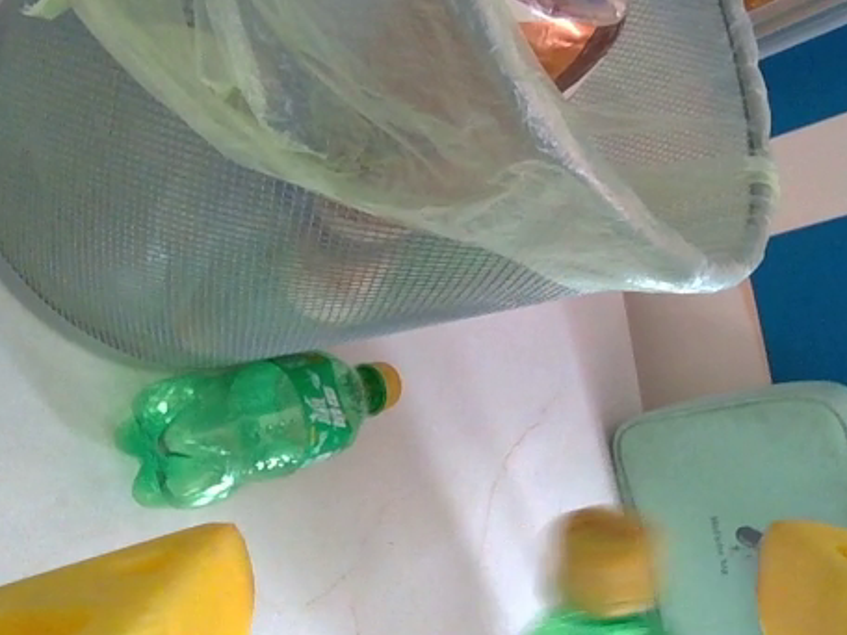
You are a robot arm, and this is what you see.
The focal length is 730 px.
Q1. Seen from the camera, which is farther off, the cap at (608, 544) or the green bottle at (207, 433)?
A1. The green bottle is further.

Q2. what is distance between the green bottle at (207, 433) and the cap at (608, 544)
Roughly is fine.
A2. 8 in or so.

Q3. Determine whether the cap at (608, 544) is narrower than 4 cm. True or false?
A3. True

